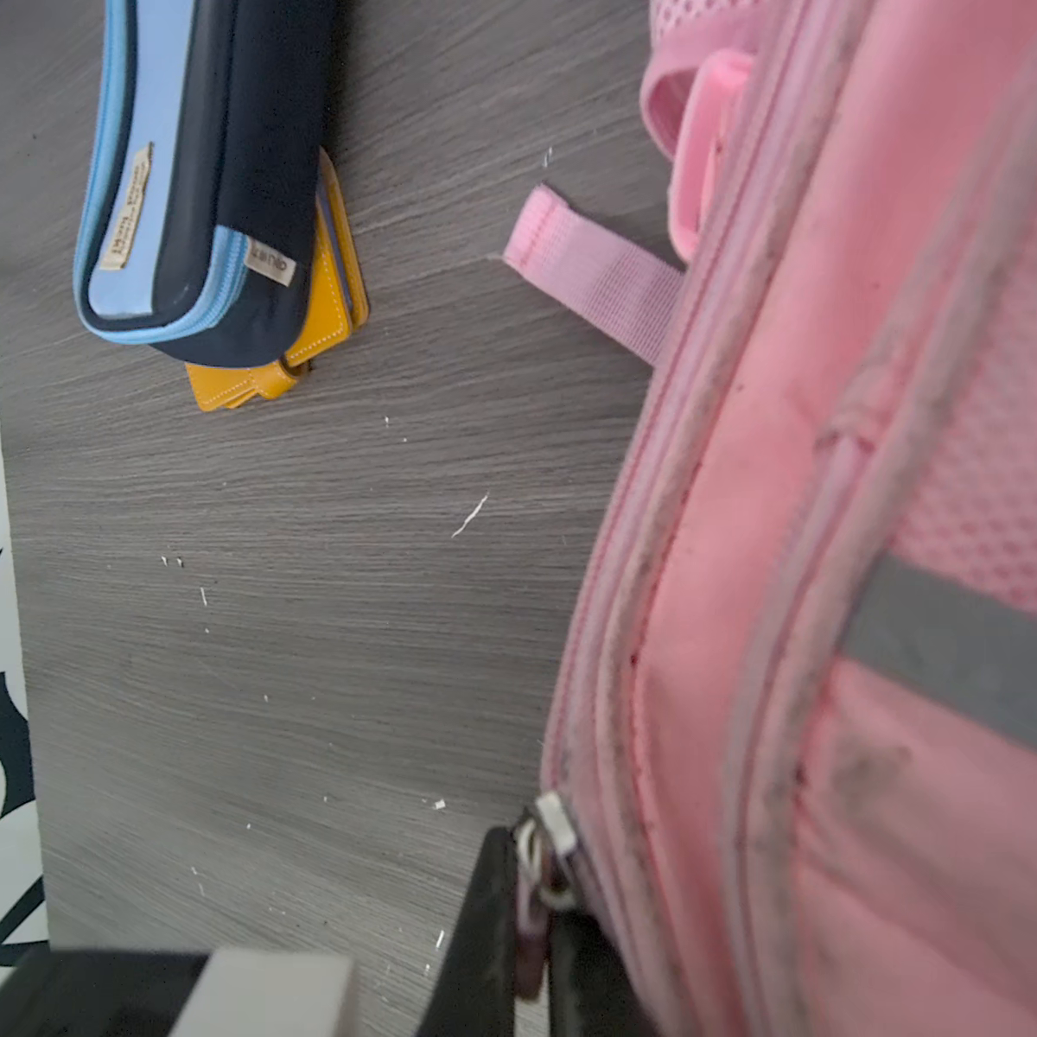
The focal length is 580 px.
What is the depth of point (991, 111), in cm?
6.2
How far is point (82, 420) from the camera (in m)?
0.373
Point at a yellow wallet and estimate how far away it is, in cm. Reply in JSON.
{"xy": [336, 314], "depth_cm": 23.6}
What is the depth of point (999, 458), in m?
0.058
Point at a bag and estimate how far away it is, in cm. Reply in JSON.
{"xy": [198, 225], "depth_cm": 20.1}
